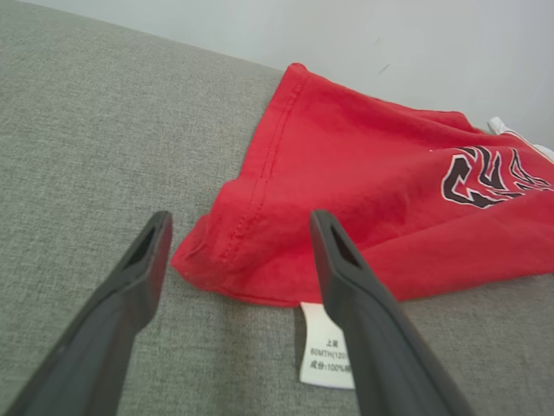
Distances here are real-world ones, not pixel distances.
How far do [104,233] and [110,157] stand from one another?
4.9 cm

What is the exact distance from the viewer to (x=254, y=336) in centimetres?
14.1

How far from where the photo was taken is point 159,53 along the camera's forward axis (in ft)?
0.937

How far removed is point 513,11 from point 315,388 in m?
0.650

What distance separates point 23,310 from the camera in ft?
0.374

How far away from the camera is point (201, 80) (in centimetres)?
26.8

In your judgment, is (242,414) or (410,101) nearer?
(242,414)

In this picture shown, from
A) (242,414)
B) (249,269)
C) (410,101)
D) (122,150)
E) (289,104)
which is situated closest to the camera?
(242,414)

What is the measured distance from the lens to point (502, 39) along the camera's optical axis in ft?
1.887

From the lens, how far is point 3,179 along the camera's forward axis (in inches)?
5.59

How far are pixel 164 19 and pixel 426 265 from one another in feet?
1.546

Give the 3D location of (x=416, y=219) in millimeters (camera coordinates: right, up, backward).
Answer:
(83, -6, -224)

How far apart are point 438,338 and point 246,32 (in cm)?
47.3

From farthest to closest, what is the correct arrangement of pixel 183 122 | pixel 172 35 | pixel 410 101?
pixel 410 101 → pixel 172 35 → pixel 183 122

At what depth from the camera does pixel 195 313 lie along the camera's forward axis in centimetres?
13.7

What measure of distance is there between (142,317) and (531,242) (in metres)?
0.221

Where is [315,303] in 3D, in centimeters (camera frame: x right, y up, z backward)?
(1.6, -4.1, -15.6)

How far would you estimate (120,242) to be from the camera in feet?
0.470

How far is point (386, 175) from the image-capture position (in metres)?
0.217

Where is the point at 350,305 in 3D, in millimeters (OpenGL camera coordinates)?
(16, -21, -81)

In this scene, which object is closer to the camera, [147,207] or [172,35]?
[147,207]

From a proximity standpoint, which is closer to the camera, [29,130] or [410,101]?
[29,130]

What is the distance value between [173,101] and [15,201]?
0.406 feet
